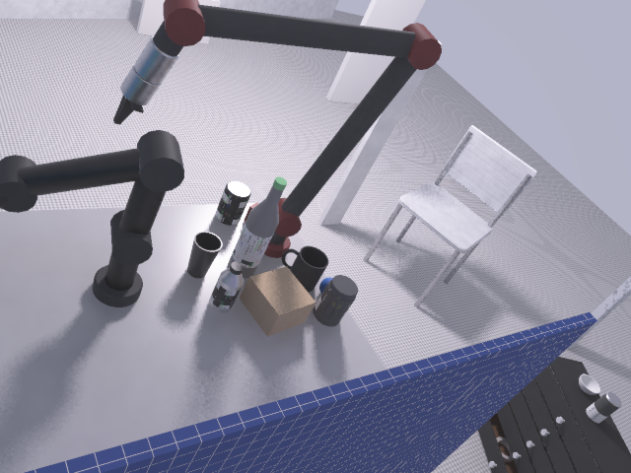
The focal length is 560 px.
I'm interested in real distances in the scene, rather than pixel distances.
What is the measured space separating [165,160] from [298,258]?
0.566 meters

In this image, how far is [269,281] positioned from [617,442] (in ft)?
5.351

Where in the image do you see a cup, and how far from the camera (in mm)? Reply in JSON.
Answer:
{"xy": [203, 256], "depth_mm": 1352}

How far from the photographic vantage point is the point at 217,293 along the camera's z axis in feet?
4.352

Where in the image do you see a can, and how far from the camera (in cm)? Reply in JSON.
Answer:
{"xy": [233, 203], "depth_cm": 155.7}

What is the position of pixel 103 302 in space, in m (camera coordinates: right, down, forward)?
(-0.470, 0.145, 1.231)

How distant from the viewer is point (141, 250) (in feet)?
3.790

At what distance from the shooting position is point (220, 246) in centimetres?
137.3

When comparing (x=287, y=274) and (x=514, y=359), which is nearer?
(x=514, y=359)

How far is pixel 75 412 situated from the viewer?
103.4 centimetres

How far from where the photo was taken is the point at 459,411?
1.019 meters

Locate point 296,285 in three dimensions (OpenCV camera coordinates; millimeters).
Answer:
(-49, 123, 1414)

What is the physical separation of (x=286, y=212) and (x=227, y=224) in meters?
0.198

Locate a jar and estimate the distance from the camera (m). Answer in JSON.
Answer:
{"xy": [335, 301], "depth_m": 1.410}

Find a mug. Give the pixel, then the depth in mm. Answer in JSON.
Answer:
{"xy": [306, 270], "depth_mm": 1483}

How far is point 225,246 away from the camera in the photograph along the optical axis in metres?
1.538

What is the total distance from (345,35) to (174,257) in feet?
2.241

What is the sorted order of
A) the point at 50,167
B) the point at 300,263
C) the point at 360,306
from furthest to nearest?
the point at 360,306
the point at 300,263
the point at 50,167

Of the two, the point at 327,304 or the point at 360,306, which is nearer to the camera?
the point at 327,304

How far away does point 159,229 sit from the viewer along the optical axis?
4.868ft

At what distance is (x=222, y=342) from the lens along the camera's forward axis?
129.3 cm
